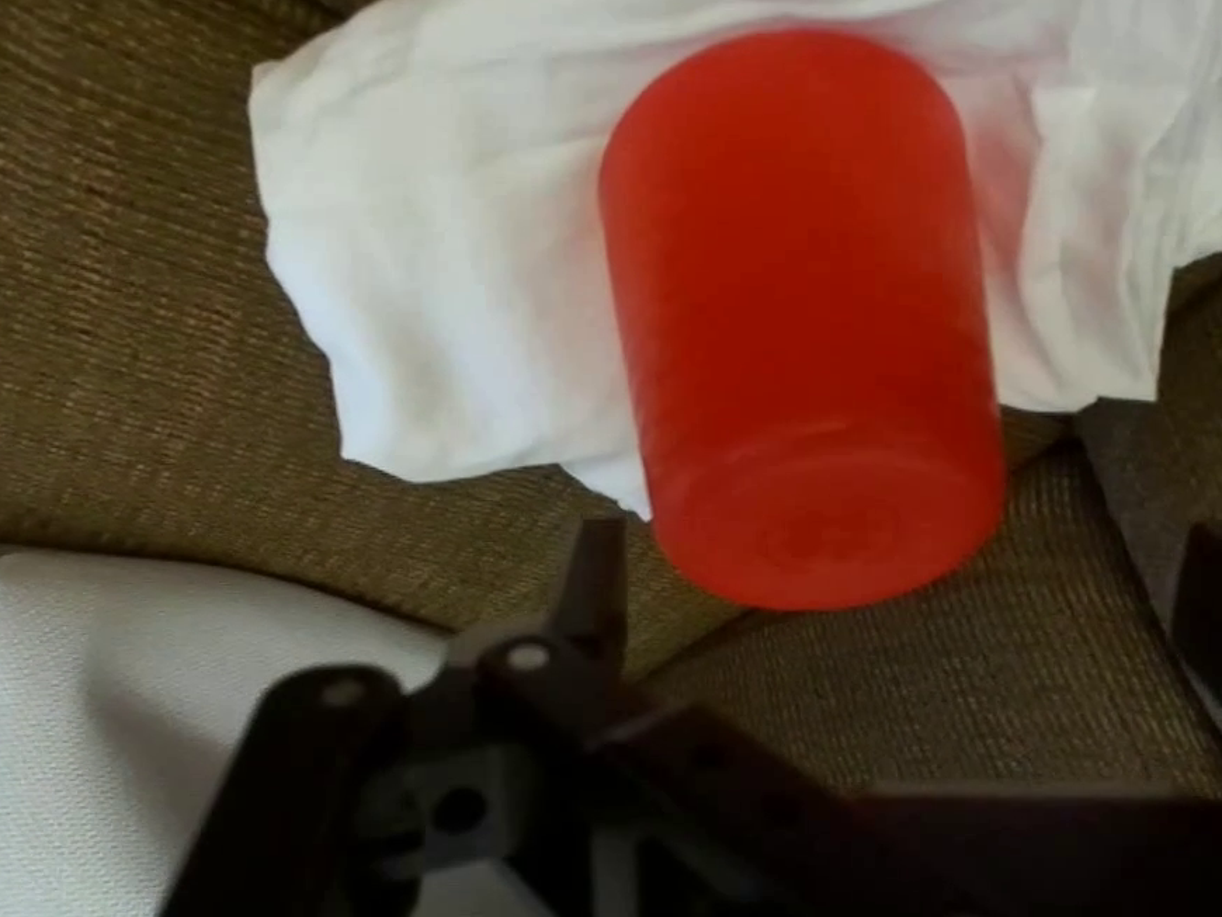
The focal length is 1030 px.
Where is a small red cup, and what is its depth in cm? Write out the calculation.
Pixel: (785, 172)
Edges: (762, 34), (845, 605)
Size in pixels = sqrt((845 - 762)^2 + (605 - 34)^2) = 577 px
True size: about 9.6 cm
Depth = focal length * true size / size in pixels = 1030 * 9.6 / 577 = 17.1 cm
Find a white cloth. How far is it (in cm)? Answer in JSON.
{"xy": [1110, 49], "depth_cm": 17.5}
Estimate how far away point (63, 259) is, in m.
0.233
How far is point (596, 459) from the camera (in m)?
0.247
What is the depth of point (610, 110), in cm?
19.1
